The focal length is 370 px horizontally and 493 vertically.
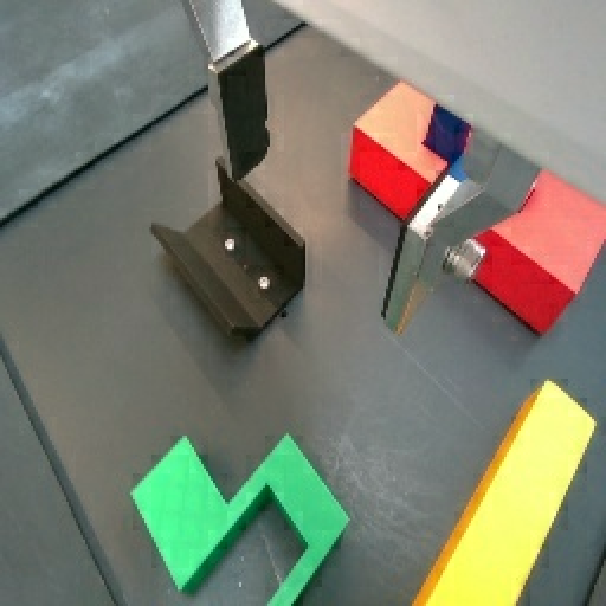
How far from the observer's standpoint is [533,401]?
274mm

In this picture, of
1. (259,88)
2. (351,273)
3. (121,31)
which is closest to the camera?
(259,88)

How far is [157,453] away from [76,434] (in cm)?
6.9

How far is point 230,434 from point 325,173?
0.247 metres

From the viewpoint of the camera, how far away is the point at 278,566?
257 mm

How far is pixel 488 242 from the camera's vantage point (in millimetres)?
327

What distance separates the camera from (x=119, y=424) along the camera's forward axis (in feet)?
0.987

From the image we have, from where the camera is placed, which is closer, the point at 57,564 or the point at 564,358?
the point at 57,564

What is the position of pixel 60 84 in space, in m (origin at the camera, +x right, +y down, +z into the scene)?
(-0.265, -0.185, 0.411)

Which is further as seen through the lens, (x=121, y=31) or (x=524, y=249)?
(x=121, y=31)

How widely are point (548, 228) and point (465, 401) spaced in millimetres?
135

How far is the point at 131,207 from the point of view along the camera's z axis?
405 millimetres

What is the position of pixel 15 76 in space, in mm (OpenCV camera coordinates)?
(-298, -180, 389)

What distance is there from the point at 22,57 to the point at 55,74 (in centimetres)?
3.0

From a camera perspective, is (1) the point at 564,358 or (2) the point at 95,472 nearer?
(2) the point at 95,472

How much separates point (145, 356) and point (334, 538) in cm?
19.9

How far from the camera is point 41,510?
263mm

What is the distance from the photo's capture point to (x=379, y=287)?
0.359 metres

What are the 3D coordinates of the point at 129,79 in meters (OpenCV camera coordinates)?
(-0.205, -0.205, 0.448)

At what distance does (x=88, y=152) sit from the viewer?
16.99 inches

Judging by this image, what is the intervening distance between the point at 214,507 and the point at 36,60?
0.407 metres

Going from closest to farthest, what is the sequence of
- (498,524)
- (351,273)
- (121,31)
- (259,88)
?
(259,88), (498,524), (351,273), (121,31)

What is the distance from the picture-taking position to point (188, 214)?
401mm
